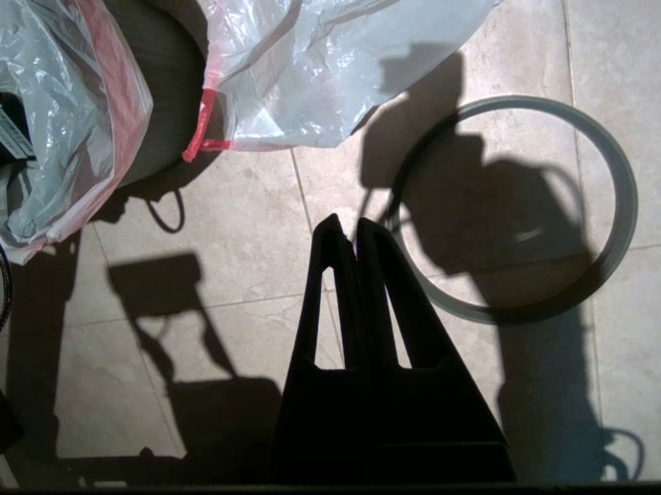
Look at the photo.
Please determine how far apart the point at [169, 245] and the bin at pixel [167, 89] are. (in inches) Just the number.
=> 8.9
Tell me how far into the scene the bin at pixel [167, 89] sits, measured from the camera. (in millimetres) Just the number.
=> 436
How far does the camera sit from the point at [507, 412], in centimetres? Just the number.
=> 57.3
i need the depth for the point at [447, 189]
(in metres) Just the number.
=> 0.503
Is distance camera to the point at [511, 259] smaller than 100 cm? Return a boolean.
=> true
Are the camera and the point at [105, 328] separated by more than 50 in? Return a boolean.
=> false
